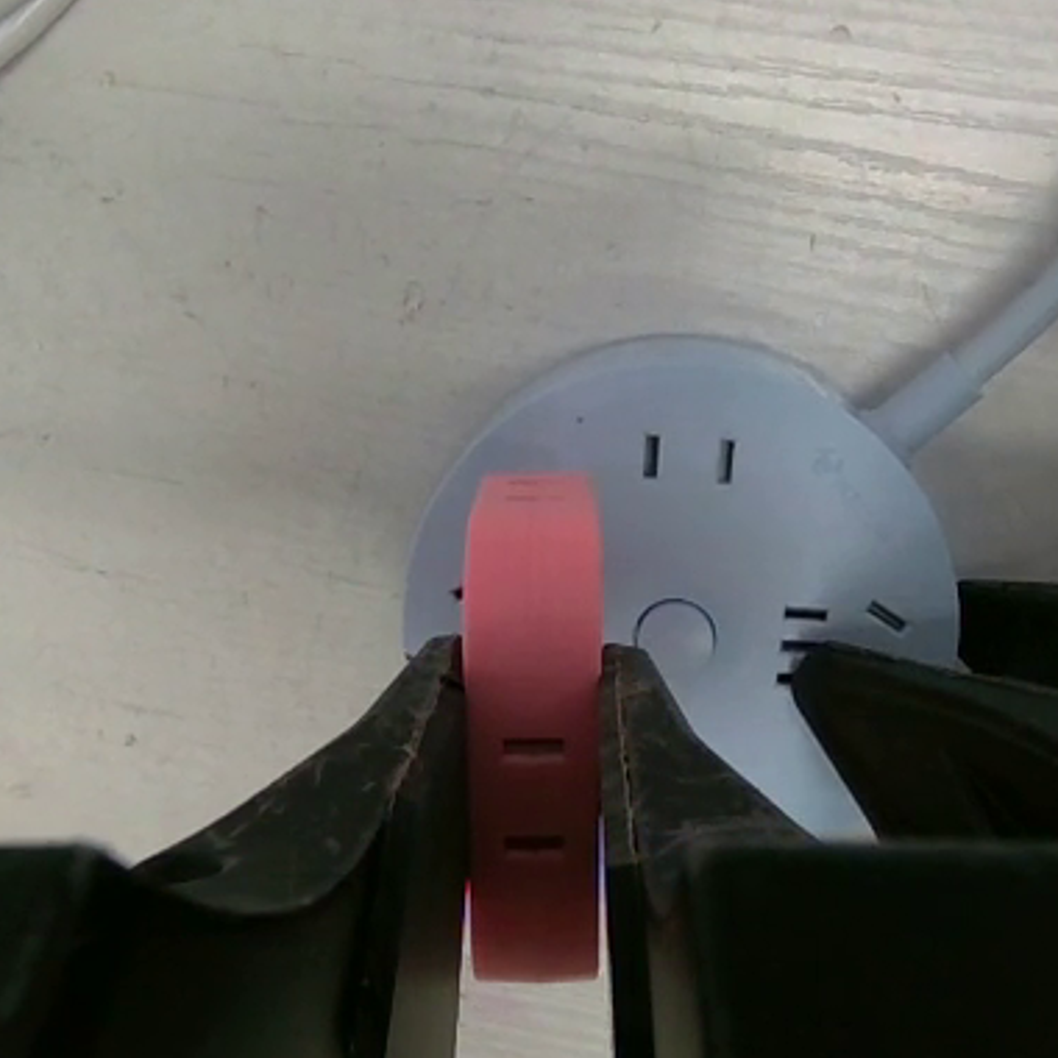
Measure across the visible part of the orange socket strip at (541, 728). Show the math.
True span ≈ 1.3 cm
Edge pixels: (469, 728), (597, 728)
Apparent span = 597 − 469 = 128 px
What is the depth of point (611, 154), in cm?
20.1
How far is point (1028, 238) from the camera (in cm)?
19.9
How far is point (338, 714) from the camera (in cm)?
24.0
